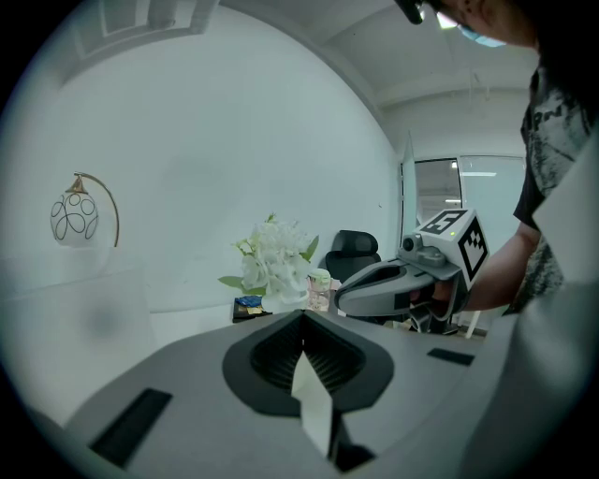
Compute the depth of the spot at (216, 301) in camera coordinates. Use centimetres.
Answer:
The distance between the lens and the spot at (216, 301) is 44.8 centimetres.
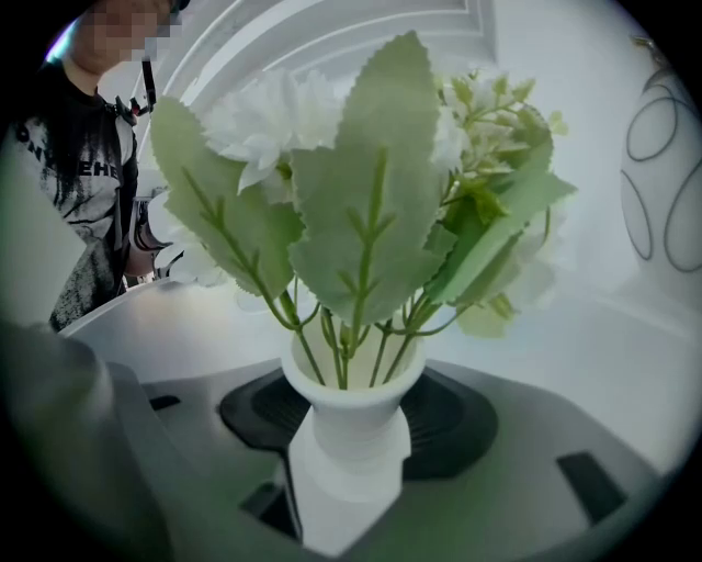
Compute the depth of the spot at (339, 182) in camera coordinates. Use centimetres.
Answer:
The distance between the lens and the spot at (339, 182) is 4.0 centimetres.
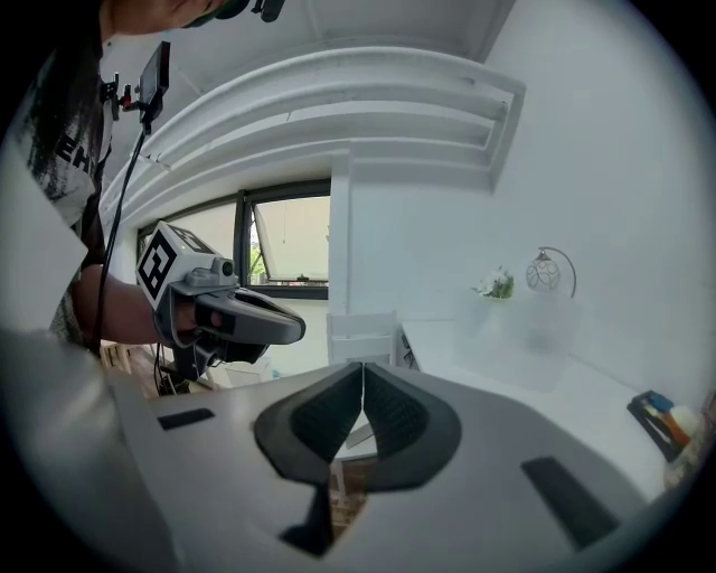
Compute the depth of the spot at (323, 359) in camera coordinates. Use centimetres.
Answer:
The distance between the lens and the spot at (323, 359) is 132.9 centimetres.
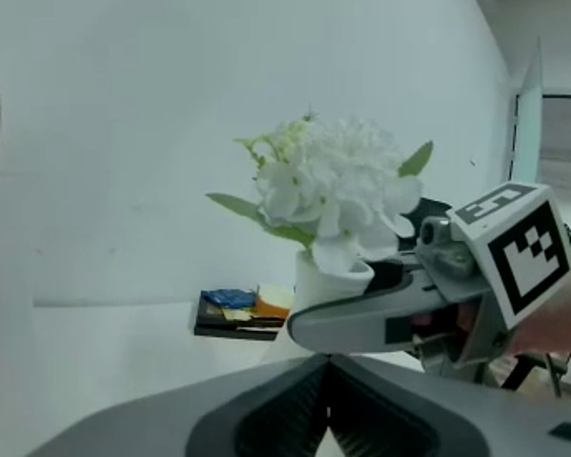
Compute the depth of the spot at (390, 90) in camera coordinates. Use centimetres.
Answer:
The distance between the lens and the spot at (390, 90) is 69.4 centimetres.
